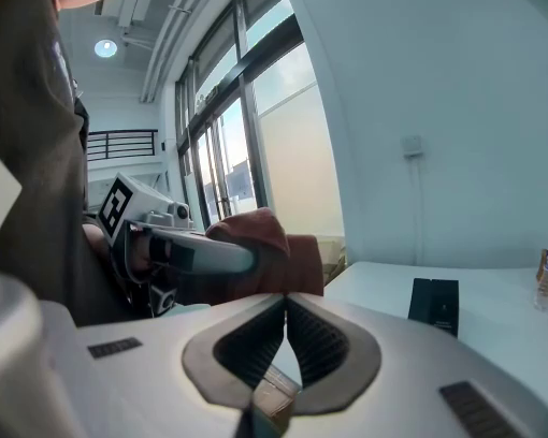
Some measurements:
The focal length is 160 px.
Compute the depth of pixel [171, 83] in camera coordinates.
roughly 263.5cm

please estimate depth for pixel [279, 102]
roughly 122.4cm

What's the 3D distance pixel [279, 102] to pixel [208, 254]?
roughly 151.8cm

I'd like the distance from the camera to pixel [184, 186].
roughly 308.8cm

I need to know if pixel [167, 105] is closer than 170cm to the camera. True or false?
false

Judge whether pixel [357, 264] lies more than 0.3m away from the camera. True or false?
true

